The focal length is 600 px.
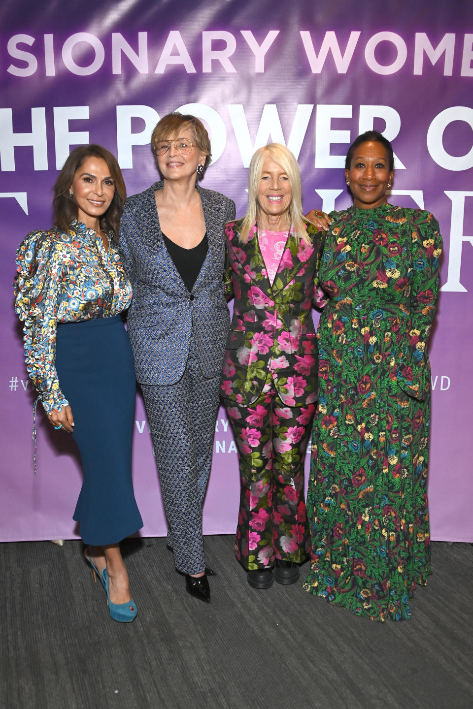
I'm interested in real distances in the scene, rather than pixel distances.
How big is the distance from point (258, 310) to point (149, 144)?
1134mm

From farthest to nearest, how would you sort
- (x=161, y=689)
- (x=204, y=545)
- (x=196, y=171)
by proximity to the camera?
(x=204, y=545) > (x=196, y=171) > (x=161, y=689)

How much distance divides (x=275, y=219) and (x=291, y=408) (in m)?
0.83

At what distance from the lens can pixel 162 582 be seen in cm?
288

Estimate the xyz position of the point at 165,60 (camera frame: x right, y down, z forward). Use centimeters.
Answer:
(-35, -145, 295)

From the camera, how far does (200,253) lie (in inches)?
103

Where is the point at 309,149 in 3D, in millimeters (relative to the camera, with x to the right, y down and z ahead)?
(373, -1044, 3047)

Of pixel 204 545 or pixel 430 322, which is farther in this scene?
pixel 204 545

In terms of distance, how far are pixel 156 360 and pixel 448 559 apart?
187cm

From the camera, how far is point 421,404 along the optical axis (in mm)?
2611

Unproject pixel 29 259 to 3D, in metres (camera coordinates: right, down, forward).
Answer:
(-0.81, -0.37, 2.33)

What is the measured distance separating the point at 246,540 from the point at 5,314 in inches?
67.1

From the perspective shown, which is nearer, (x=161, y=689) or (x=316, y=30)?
(x=161, y=689)

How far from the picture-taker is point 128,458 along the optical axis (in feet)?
8.48

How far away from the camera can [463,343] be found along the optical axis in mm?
3184

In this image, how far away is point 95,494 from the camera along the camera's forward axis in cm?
250

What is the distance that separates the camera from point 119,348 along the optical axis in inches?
99.4

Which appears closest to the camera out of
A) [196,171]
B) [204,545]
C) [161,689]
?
[161,689]

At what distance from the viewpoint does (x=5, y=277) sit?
312 centimetres

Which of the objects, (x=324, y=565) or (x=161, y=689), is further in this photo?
(x=324, y=565)

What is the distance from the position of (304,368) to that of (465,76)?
1713 mm

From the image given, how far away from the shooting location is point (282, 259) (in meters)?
2.56

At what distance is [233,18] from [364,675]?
117 inches
